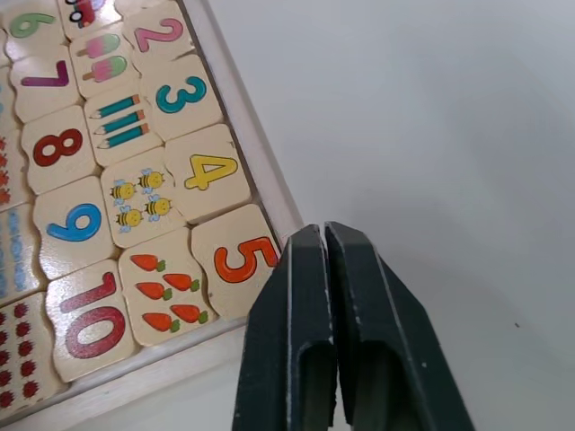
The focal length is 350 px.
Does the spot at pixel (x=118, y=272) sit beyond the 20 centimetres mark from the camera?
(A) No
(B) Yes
(A) No

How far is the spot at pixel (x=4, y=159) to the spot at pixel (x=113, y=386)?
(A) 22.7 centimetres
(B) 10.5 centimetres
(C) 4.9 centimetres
(B) 10.5 centimetres

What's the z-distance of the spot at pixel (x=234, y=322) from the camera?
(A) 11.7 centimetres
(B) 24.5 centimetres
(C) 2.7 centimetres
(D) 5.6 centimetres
(A) 11.7 centimetres

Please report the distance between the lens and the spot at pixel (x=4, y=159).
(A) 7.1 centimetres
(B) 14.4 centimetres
(B) 14.4 centimetres

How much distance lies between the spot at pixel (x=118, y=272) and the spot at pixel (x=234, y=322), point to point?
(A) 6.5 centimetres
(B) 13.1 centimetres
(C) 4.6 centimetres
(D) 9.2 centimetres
(C) 4.6 centimetres

